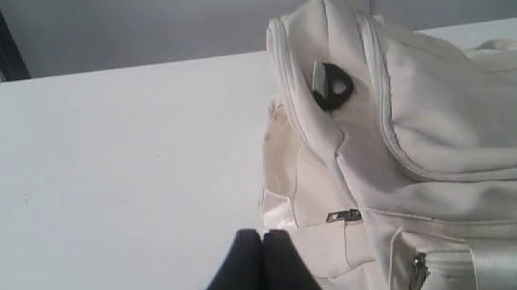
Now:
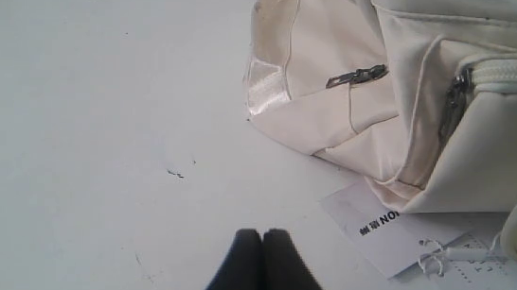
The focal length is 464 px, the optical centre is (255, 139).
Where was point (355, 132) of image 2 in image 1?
[350, 267]
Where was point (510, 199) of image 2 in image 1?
out of view
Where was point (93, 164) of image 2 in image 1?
[139, 288]
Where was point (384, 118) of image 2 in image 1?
[372, 259]
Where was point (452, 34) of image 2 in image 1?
[409, 227]
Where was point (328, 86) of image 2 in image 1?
[327, 221]
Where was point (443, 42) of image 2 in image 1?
[403, 233]
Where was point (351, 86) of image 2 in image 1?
[346, 223]
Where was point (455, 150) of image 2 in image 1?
out of view
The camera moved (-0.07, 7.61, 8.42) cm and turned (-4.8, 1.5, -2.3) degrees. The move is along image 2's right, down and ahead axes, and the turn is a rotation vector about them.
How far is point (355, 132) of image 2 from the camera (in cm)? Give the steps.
Match in image 1: (350, 267)
Lens distortion: small
Without the rotation = (350, 267) rotated by (4.8, -1.5, 2.3) degrees = (331, 229)
Parallax in y = 229 - 132 = 97 px
Pixels from centre = 229 - 139 = 90 px
Depth = (focal length * move down - pixels from centre * move ahead) / parallax = (464 * 7.61 - 90 * 8.42) / 97 = (3531.04 - 757.8) / 97 = 2773.24 / 97 = 28.6 cm
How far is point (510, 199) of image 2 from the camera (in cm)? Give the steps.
Match in image 1: out of view, so can't triangulate
Depth by eye ~ 23.8 cm
